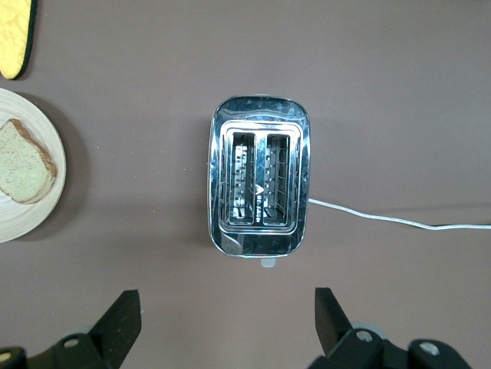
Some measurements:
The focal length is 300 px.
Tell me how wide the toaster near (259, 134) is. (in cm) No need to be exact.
15cm.
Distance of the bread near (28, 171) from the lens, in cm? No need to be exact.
56cm.
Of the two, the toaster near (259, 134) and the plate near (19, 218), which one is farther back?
The plate.
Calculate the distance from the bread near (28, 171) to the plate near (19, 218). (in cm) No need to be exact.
10cm.
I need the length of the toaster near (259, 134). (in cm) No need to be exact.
25cm.
